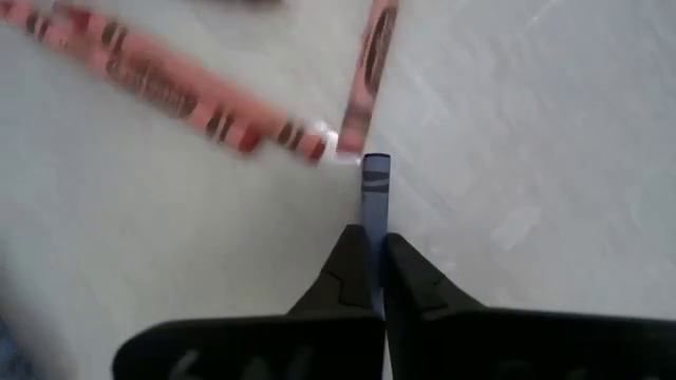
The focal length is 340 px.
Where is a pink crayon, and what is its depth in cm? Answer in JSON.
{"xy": [137, 74], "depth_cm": 12.2}
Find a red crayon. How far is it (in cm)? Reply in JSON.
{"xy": [355, 126], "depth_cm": 12.2}
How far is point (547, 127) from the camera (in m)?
0.122
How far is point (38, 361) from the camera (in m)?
0.118
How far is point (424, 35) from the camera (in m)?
0.124
